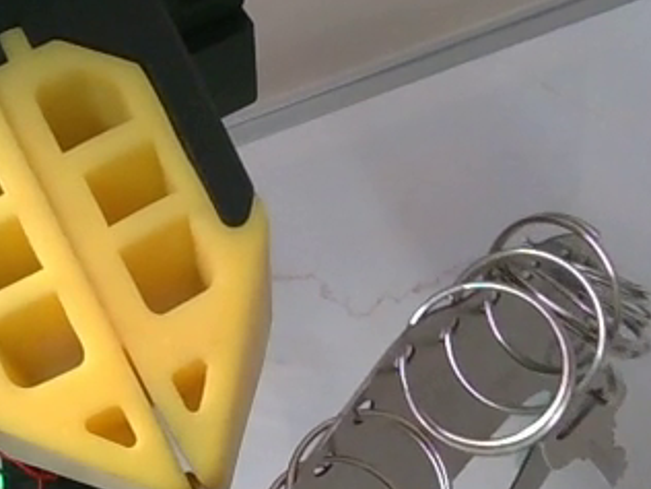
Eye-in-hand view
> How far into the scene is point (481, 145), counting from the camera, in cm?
Roughly 59.3 cm from the viewpoint.
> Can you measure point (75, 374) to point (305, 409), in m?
Estimated: 0.371 m.
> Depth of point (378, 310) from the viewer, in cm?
It's 50.3 cm away.
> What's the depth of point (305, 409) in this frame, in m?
About 0.459 m from the camera.
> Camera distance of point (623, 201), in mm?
About 534 mm.
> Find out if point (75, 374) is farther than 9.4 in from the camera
No
